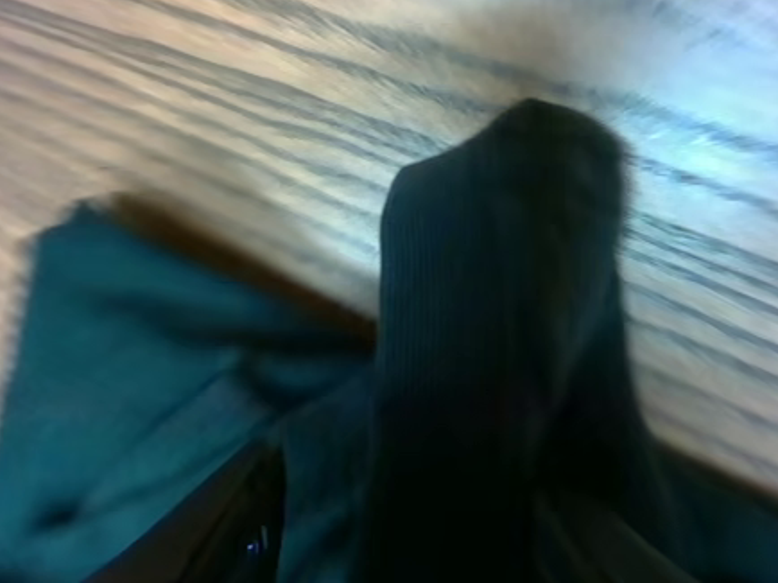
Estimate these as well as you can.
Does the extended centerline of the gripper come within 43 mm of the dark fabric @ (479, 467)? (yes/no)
Yes.

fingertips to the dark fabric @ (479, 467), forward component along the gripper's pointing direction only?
Something like 10 mm.

